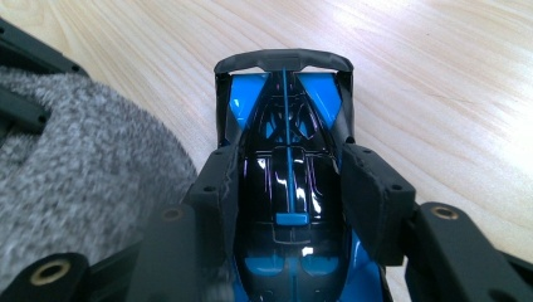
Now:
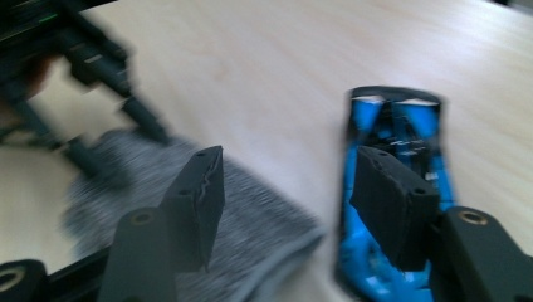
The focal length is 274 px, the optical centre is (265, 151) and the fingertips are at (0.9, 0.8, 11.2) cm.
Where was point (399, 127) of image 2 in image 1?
[292, 113]
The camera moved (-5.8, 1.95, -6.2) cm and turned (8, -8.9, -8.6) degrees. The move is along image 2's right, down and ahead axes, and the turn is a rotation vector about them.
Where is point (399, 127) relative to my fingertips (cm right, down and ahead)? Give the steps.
Match in image 1: (292, 113)
Lens distortion: small
With the camera's turn undone = (292, 113) rotated by (-8, 8.9, 8.6) degrees = (338, 159)
Shift in x = 338 - 399 = -61 px
Pixels from centre = 338 - 265 = 73 px
Depth = (focal length * move right - pixels from centre * move ahead) / shift = (274 * (-5.8) - 73 * (-6.2)) / (-61) = (-1589.2 - (-452.6)) / (-61) = -1136.6 / (-61) = 18.6 cm
Right of the camera = (x - centre x) * depth / focal length = (399 - 265) * 18.6 / 274 = 9.1 cm
Down from the camera = (y - centre y) * depth / focal length = (127 - 151) * 18.6 / 274 = -1.6 cm
From the fingertips = (right, down, depth) - fingertips = (9.1, -1.6, 18.6) - (0.9, 0.8, 11.2) = (8.2, -2.4, 7.4) cm
Is that point where the fingertips would close? no
